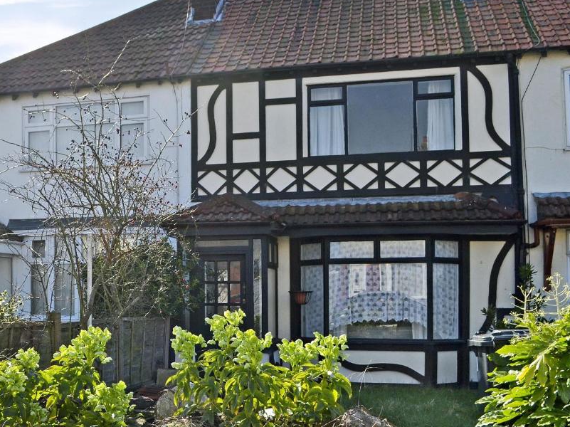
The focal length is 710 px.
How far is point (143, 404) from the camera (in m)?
6.84
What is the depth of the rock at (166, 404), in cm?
545.7
